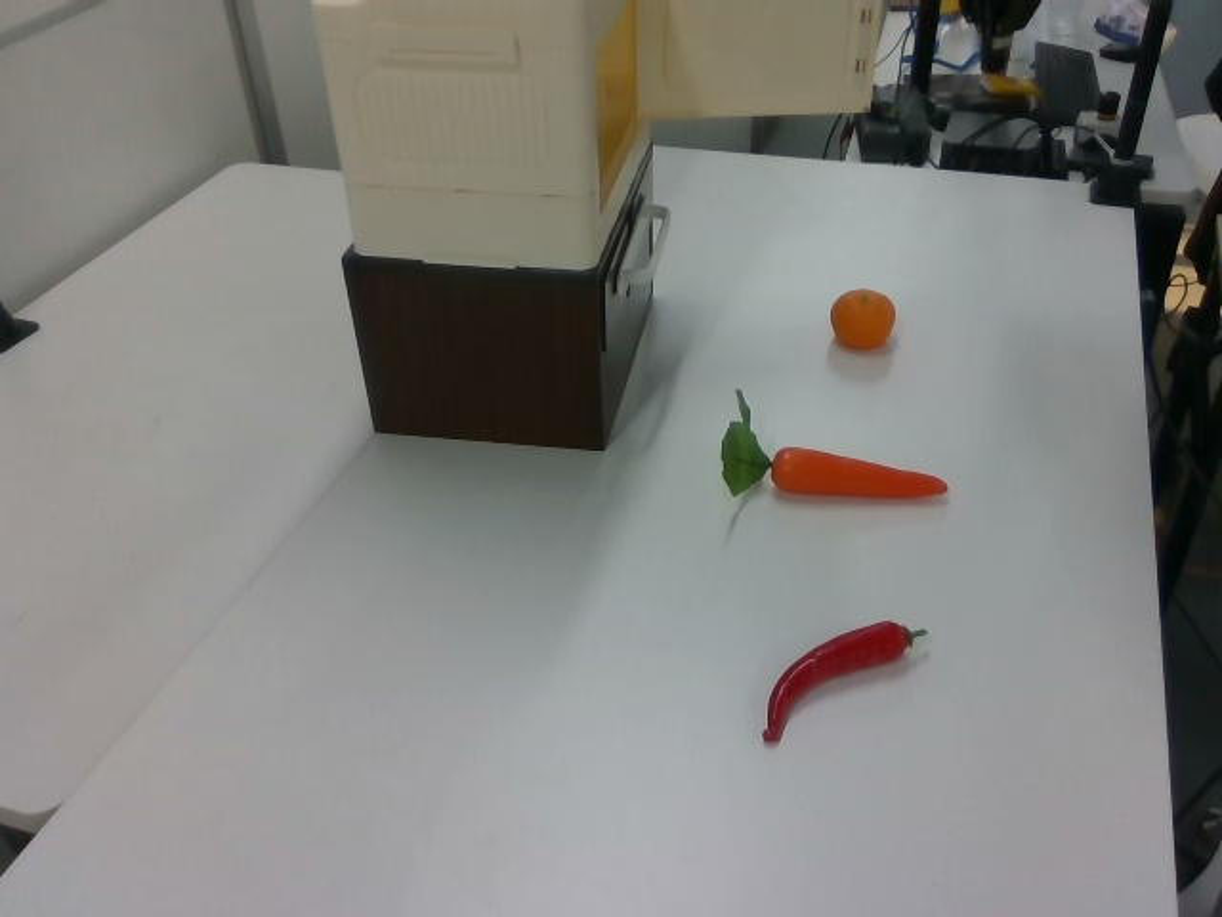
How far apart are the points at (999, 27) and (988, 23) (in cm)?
2.2
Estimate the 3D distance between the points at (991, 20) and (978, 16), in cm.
2.3
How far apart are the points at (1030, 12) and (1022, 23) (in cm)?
1.8
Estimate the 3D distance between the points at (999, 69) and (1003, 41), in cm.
3.1
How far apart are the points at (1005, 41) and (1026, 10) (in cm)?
5.0
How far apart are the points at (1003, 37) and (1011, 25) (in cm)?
3.0
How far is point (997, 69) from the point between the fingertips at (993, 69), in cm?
0.8
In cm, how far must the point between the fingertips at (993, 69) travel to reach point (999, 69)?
0.8
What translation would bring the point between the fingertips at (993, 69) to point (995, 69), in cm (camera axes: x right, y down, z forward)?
-0.1, 0.3, -0.8
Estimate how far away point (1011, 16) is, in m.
1.125
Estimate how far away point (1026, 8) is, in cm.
111.9
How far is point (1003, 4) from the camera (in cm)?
114.7
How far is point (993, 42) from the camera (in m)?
1.172
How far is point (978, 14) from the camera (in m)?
1.174
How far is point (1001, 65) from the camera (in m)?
1.183
